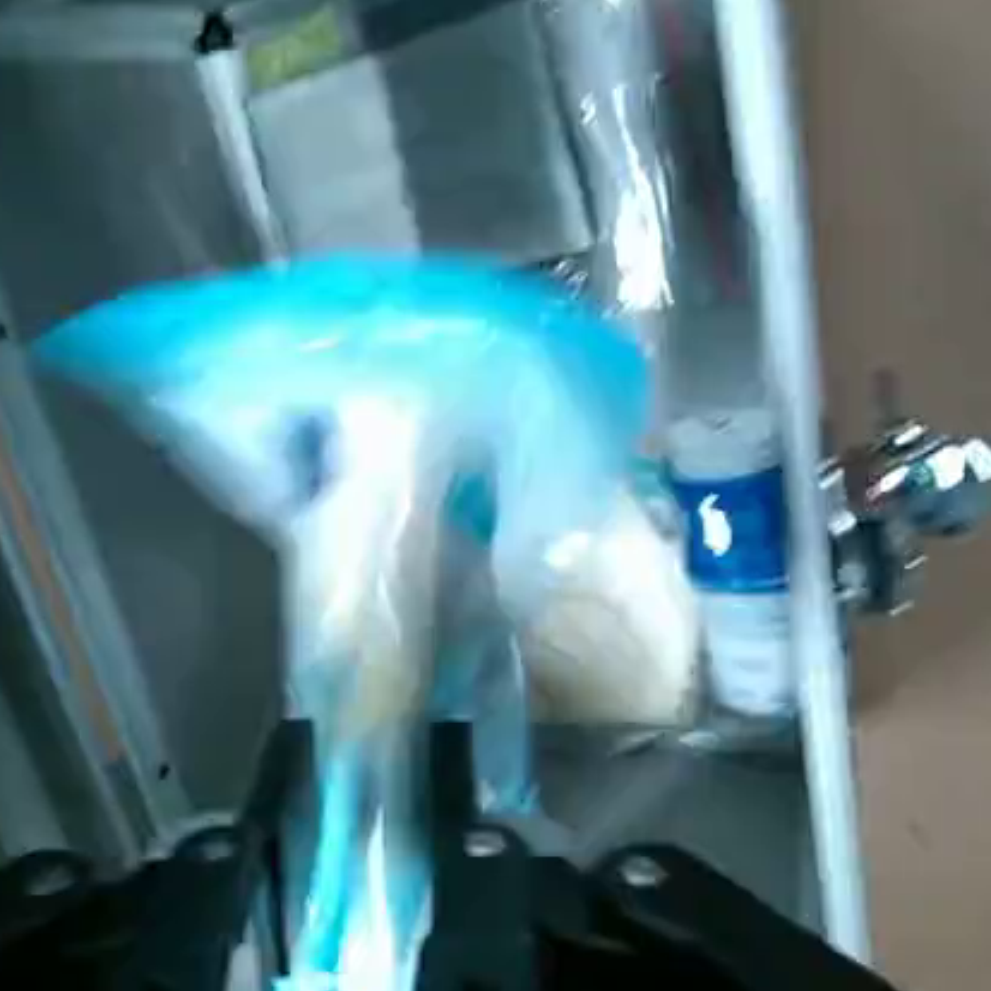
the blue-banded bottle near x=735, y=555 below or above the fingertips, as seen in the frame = Above.
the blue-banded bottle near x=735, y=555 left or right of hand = Right.
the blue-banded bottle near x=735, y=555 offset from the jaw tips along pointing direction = 8.0 centimetres.
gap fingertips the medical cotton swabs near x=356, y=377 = 6.5 centimetres.
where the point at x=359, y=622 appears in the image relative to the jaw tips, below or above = Above.
